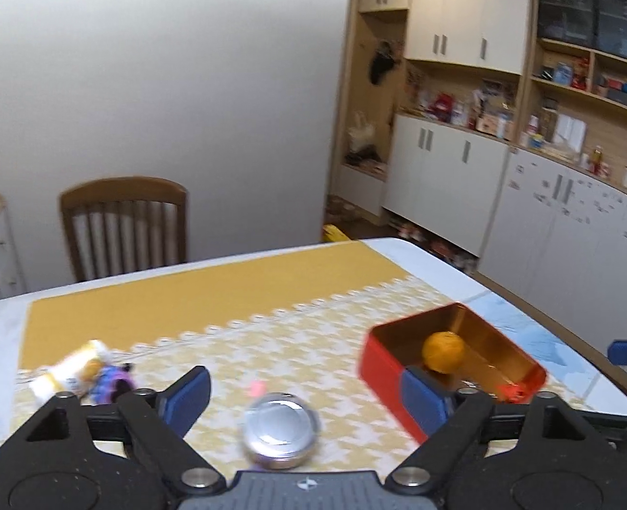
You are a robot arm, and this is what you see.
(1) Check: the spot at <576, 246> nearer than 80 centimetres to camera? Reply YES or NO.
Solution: NO
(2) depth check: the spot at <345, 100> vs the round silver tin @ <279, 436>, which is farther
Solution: spot at <345, 100>
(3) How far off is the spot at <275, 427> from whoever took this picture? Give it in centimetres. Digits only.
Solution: 31
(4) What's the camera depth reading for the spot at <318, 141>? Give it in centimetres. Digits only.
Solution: 146
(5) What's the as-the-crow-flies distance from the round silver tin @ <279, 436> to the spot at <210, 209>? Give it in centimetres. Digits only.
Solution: 113
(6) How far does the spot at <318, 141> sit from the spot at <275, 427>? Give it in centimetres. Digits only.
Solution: 132
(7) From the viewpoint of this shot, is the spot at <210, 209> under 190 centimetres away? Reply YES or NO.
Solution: YES
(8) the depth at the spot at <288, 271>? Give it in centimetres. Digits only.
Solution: 65
